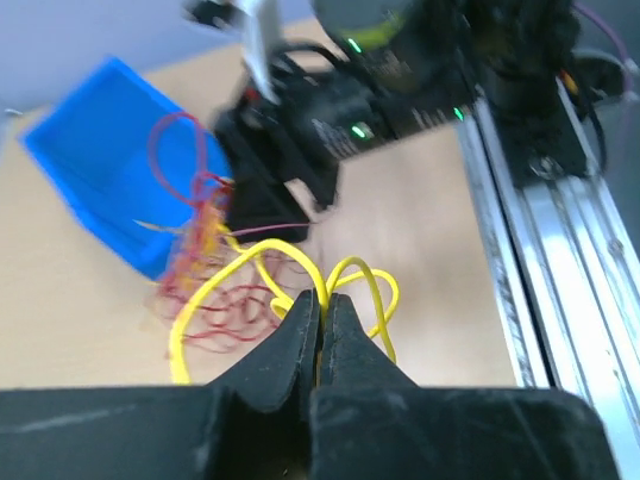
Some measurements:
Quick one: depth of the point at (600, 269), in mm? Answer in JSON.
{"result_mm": 380}
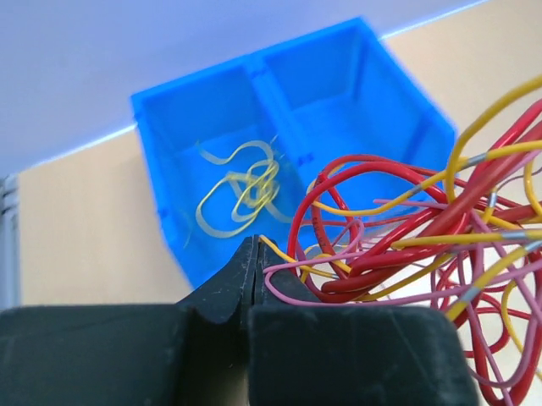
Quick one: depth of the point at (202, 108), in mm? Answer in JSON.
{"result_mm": 431}
